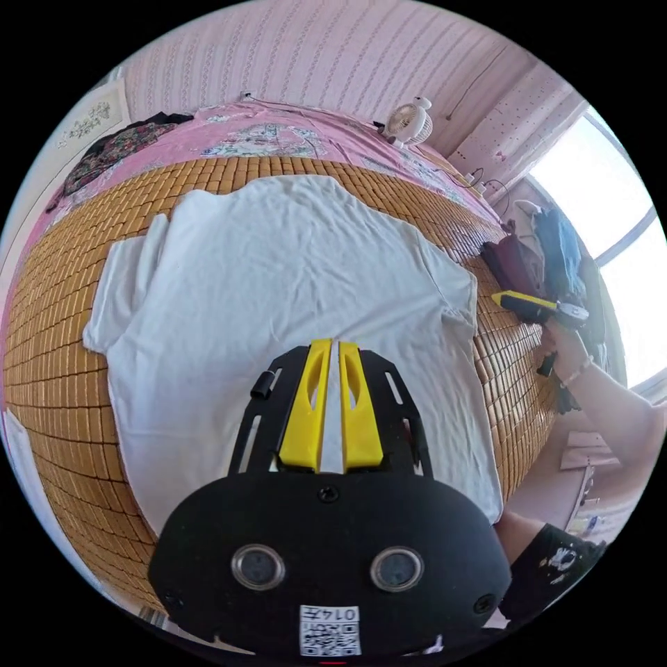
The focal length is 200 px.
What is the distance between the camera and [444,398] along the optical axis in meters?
0.26

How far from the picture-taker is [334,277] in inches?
10.92

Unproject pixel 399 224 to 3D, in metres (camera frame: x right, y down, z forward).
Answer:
(0.141, -0.248, 0.368)

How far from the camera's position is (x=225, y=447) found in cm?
16.7

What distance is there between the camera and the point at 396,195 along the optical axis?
0.44 meters

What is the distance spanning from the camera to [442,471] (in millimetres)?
223

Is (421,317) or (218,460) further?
(421,317)

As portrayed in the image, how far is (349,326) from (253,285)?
13.7 cm

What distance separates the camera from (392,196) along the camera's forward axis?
1.413ft

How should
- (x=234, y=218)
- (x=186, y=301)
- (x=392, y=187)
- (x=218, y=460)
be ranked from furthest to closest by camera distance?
(x=392, y=187) → (x=234, y=218) → (x=186, y=301) → (x=218, y=460)

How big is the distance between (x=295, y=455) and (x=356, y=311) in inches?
8.94

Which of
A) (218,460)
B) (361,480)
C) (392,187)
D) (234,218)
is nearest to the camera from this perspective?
(361,480)

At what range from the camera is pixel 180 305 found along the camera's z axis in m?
0.19

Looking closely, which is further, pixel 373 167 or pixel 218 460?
pixel 373 167

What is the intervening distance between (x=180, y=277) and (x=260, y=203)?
0.635 ft

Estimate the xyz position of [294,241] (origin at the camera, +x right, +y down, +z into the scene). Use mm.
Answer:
(-63, -150, 277)

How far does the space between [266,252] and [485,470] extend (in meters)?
0.51

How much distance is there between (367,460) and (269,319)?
201 mm

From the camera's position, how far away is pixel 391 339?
27.1 cm

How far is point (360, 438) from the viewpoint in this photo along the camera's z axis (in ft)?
0.22

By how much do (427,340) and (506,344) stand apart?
298 mm

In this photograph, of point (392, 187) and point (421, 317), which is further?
point (392, 187)

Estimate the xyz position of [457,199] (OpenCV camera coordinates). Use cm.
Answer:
(56.3, -64.2, 65.4)
